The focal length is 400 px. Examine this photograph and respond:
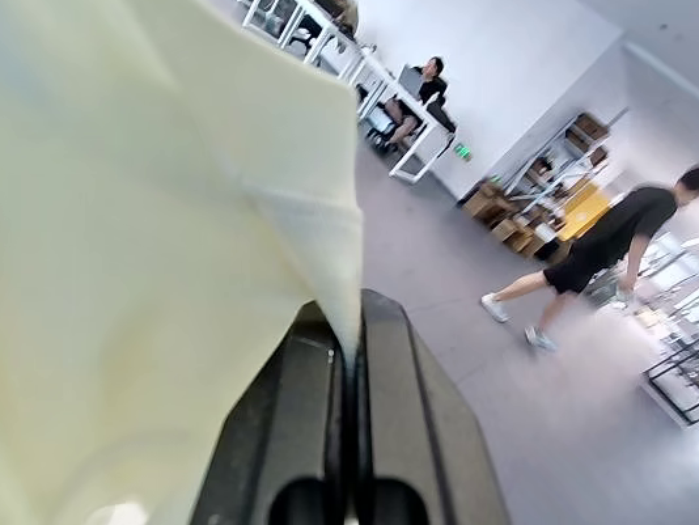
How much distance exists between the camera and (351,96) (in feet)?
0.266

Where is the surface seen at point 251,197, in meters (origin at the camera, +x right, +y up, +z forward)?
(-0.019, 0.013, 0.077)

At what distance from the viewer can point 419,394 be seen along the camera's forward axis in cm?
6.2

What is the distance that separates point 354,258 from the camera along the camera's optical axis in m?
0.074

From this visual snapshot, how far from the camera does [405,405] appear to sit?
2.38 inches

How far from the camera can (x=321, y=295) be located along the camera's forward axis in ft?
0.238

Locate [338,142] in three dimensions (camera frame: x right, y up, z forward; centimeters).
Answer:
(-0.2, 2.4, 8.0)

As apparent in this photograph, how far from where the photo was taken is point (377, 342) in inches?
2.62

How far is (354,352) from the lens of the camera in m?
0.069

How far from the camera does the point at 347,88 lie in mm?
81

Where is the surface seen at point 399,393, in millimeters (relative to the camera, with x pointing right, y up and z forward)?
(8, -21, 62)

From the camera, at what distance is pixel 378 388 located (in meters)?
0.062
